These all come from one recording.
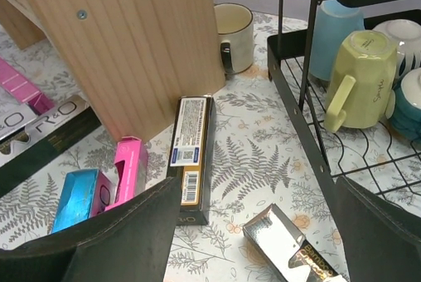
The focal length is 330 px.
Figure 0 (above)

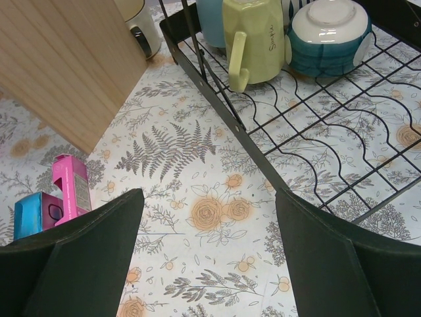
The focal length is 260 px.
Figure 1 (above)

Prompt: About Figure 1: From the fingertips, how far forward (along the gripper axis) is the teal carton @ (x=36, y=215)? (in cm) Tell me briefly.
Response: That'd be 7.5 cm.

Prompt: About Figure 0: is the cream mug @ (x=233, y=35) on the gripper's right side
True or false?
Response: false

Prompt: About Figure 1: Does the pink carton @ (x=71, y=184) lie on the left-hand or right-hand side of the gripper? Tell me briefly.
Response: For the pink carton @ (x=71, y=184), it's left.

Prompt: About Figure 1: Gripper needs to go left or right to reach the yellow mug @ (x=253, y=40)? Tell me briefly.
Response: Right, as far as I can tell.

